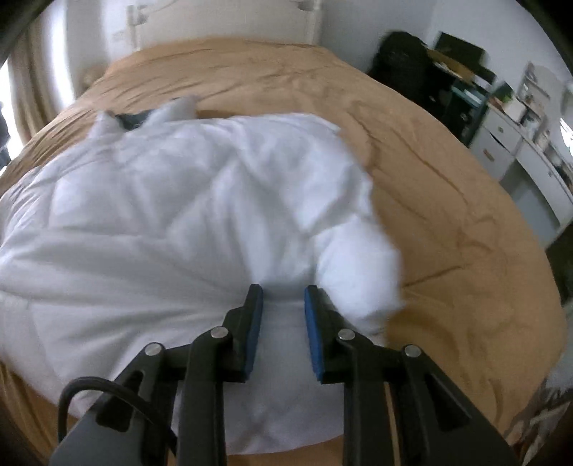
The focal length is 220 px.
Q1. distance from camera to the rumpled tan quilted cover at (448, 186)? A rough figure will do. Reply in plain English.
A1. Maybe 0.28 m.

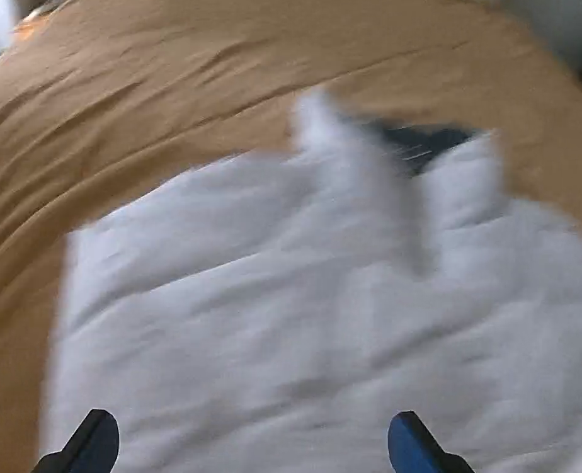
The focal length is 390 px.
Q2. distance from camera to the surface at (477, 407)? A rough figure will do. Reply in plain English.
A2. Maybe 0.22 m.

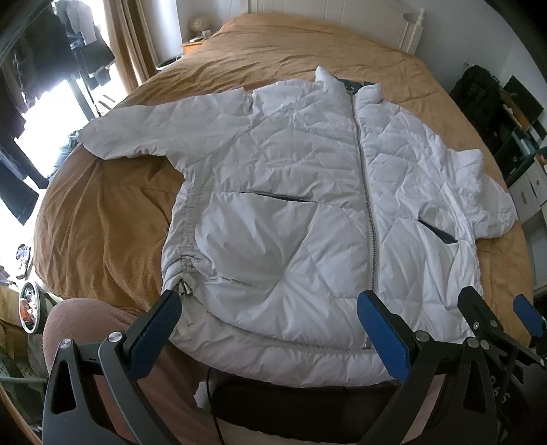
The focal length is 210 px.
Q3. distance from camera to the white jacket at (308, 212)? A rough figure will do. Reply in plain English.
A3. Maybe 0.29 m.

